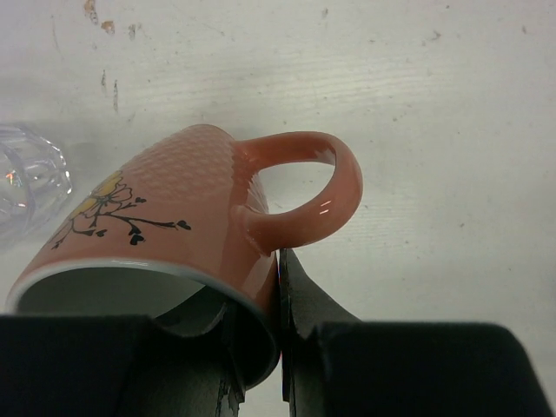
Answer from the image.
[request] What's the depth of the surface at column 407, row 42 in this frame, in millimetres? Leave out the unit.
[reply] 220
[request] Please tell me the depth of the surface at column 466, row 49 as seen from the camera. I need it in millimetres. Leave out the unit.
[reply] 224
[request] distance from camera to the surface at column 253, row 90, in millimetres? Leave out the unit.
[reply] 223
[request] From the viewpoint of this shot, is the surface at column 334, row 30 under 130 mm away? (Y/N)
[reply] N
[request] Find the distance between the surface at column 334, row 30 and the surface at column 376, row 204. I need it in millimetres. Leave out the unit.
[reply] 121
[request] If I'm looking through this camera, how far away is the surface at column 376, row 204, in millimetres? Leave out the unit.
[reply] 250
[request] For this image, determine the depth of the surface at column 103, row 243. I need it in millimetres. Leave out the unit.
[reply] 85
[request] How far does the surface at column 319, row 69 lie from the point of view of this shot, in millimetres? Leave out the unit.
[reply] 222
